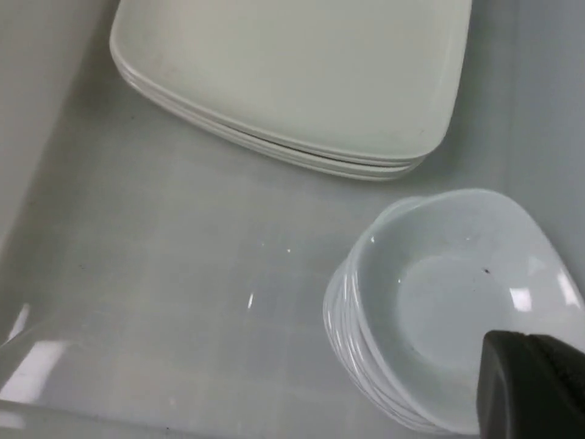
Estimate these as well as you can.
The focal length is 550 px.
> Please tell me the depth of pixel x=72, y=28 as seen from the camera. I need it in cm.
I'd say 38.1 cm.
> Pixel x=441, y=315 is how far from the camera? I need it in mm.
Around 305 mm.
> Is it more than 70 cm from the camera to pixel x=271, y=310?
no
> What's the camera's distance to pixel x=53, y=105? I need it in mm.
It's about 381 mm away.
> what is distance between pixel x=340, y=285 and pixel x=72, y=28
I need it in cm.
The distance is about 25.2 cm.
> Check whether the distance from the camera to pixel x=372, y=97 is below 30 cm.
no
